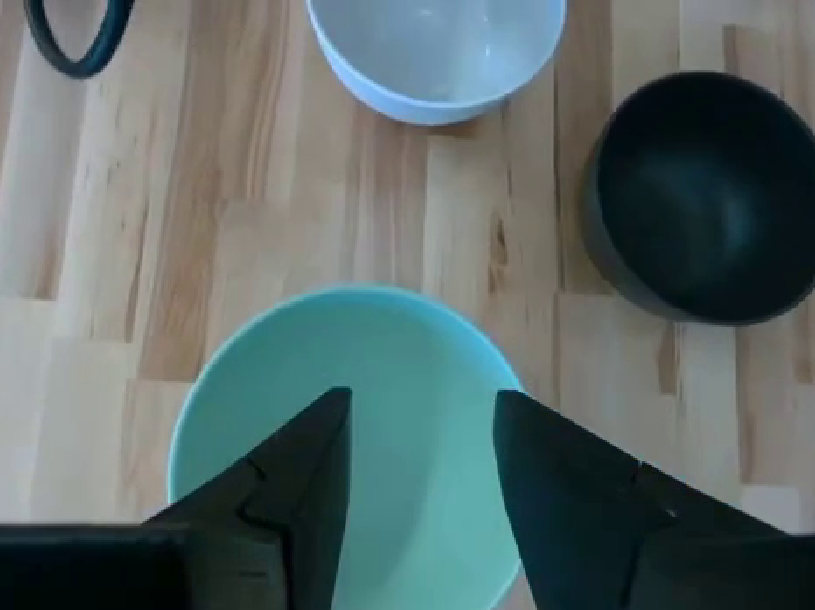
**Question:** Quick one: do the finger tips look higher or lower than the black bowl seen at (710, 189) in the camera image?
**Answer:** lower

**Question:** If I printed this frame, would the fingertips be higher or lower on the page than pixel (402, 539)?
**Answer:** higher

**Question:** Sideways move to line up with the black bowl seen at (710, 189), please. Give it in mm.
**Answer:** right by 211 mm

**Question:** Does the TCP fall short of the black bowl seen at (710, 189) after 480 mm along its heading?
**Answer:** no

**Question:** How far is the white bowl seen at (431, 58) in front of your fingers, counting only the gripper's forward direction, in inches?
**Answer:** 13.1 in

